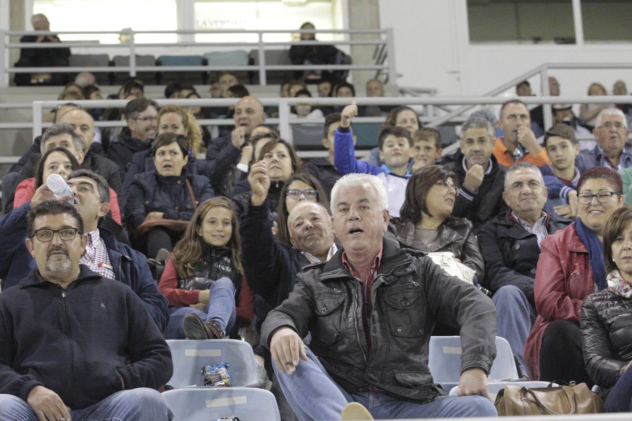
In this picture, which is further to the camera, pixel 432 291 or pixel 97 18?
pixel 97 18

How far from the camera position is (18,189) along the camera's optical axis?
4.60 metres

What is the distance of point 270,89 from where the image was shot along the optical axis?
9.84 metres

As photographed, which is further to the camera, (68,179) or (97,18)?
(97,18)

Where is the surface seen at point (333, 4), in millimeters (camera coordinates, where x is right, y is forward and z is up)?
(223, 11734, 2564)

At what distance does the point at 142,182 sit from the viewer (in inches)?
213

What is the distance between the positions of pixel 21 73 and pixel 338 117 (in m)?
4.95

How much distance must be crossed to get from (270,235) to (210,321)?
1.45 ft

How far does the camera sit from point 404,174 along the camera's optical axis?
5.72 m

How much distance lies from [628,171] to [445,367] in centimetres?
234

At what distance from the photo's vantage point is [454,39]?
11.5 m

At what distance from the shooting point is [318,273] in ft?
10.9

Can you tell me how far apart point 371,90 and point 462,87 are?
2770 millimetres

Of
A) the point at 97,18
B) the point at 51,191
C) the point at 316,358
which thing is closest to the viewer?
the point at 316,358

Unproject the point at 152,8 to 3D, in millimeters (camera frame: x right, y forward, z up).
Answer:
(-1989, 11446, 2459)

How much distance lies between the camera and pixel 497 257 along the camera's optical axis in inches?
190

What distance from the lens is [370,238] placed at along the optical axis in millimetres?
3267

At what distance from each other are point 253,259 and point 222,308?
0.82ft

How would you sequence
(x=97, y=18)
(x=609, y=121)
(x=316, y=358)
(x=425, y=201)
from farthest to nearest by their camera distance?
(x=97, y=18), (x=609, y=121), (x=425, y=201), (x=316, y=358)

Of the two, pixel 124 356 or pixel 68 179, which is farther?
pixel 68 179

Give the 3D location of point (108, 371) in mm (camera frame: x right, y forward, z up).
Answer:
(-698, 3174, -540)

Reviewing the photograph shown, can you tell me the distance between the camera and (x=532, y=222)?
4989mm

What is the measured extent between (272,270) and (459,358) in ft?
2.90
